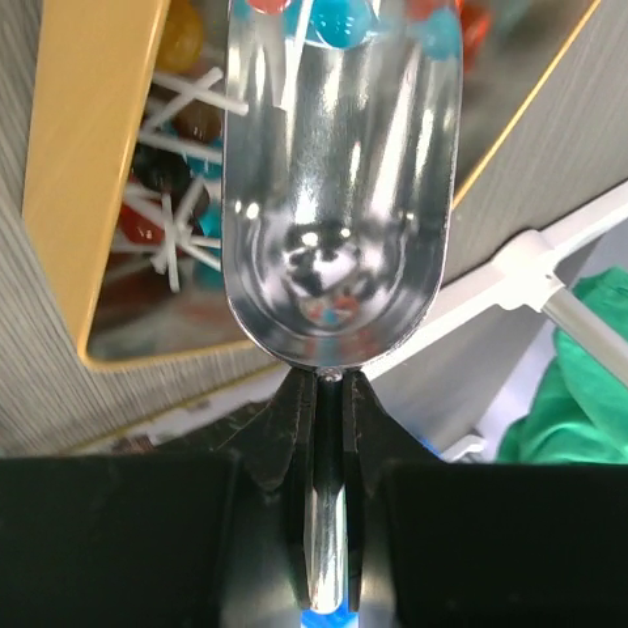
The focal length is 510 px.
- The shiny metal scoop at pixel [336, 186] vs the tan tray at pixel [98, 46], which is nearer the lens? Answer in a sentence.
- The tan tray sits closer.
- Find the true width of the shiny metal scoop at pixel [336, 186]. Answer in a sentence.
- I'd estimate 0.056 m.
